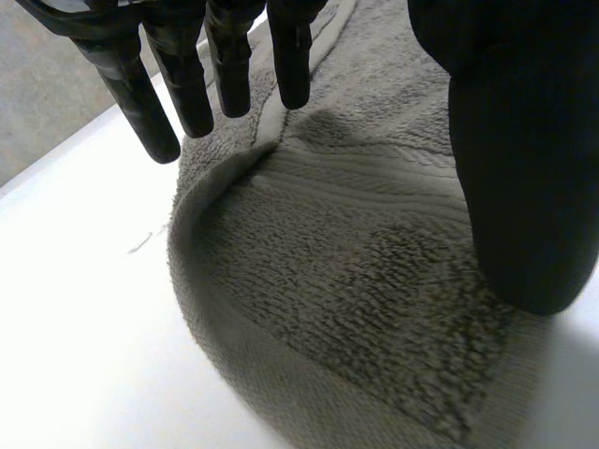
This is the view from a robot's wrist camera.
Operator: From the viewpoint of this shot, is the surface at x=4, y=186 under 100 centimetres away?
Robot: yes
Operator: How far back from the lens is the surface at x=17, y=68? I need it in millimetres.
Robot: 588 millimetres
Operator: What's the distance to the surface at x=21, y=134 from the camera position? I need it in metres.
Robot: 0.625 metres
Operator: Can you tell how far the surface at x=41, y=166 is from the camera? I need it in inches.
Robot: 22.8 inches
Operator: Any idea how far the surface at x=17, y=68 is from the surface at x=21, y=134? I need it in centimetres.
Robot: 10.5 centimetres
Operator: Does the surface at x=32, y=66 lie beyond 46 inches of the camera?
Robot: no
